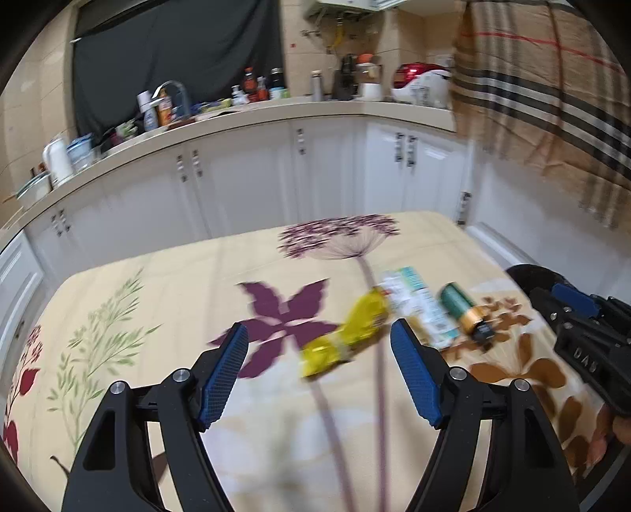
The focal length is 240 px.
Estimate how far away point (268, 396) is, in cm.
16.0
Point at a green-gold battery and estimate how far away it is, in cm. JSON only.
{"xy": [469, 315], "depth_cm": 18.0}
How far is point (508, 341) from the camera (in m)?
0.169
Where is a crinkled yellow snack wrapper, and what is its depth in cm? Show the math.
Location: (327, 351)
Opposite edges: (301, 374), (387, 301)
Size in pixels = sqrt((387 - 301)^2 + (374 - 301)^2) = 113 px
True size: about 8.7 cm
Depth = focal length * true size / size in pixels = 240 * 8.7 / 113 = 18.5 cm
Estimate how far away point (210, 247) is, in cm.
32.3
